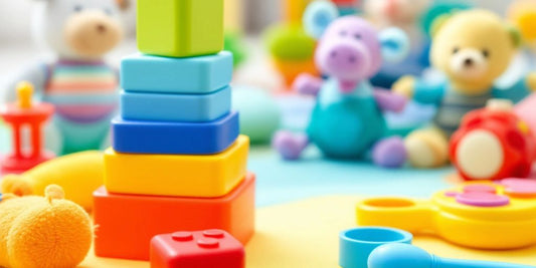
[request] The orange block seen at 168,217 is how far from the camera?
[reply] About 718 mm from the camera.
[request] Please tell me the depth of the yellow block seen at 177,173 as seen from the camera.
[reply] Maybe 718 mm.
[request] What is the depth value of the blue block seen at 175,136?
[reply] It's about 719 mm away.
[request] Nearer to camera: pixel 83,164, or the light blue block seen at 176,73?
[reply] It looks like the light blue block seen at 176,73 is nearer.
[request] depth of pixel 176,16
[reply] 714 mm or so.
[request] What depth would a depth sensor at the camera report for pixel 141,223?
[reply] I'd say 720 mm.
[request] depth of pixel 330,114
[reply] It's about 1012 mm away.
